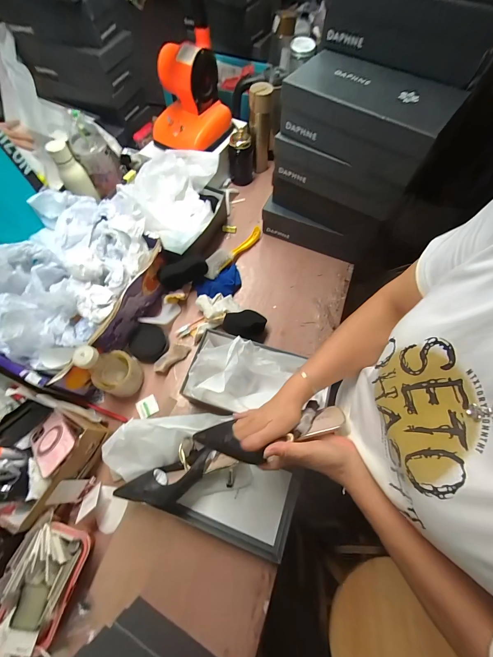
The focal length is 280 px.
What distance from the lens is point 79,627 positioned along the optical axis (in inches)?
18.86

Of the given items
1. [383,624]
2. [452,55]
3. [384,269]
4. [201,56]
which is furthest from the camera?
[384,269]

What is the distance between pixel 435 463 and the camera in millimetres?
230

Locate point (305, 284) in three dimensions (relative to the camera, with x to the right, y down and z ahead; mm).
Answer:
(166, -122, 769)

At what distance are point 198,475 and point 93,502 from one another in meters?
0.217

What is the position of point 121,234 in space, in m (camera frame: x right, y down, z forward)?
(-0.291, -0.218, 0.639)

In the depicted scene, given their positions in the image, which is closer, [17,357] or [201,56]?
[17,357]

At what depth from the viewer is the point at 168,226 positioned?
2.470 feet

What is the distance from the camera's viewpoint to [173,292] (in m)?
0.719

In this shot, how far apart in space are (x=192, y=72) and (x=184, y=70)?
0.075 ft

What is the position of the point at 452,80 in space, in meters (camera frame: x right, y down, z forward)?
(0.370, -0.445, 0.493)

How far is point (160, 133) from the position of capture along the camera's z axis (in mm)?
780

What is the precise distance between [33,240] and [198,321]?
0.406 meters

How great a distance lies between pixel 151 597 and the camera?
0.498 meters

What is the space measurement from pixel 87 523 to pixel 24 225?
0.643 meters

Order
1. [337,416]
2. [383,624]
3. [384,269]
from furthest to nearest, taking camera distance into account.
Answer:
[384,269]
[383,624]
[337,416]

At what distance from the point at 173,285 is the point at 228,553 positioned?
1.939 ft

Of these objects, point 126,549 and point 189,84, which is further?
point 189,84

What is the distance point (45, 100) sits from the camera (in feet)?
2.990

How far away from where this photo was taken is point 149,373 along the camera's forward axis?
0.674 m

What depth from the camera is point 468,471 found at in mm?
208

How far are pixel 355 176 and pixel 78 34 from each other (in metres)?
0.836

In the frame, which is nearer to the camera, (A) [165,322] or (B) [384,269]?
(A) [165,322]
